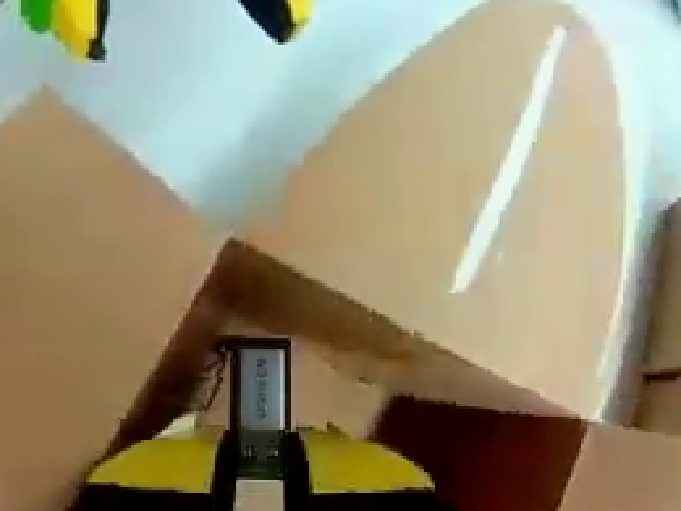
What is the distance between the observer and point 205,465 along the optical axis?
9.4 centimetres

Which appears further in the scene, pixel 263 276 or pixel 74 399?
pixel 263 276

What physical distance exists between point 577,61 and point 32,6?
124mm

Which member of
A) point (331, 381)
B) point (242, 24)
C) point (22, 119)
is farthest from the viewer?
point (242, 24)

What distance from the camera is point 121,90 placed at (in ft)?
0.630

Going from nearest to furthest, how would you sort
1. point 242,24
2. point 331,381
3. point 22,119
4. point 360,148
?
point 22,119
point 360,148
point 331,381
point 242,24

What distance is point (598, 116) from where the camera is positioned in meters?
0.123

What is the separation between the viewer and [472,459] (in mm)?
152

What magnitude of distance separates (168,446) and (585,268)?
0.097 m

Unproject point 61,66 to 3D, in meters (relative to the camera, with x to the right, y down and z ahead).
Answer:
(-0.108, -0.072, 0.187)

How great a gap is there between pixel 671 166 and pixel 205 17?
0.258 metres

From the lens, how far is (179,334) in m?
0.103

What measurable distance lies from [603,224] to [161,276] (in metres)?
0.099

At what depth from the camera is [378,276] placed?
0.112 meters

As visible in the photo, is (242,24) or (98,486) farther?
(242,24)

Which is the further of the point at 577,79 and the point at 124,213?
the point at 577,79

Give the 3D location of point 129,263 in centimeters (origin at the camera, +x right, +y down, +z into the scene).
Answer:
(-3.7, 0.2, 9.2)

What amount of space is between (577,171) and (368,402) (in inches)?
4.28

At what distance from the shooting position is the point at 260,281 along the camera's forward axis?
0.125m

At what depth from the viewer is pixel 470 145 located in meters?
0.116

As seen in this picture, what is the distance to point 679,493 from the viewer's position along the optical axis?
10.1 cm

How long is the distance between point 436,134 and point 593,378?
0.227ft

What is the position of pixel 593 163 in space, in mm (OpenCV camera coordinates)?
(61, -20, 122)
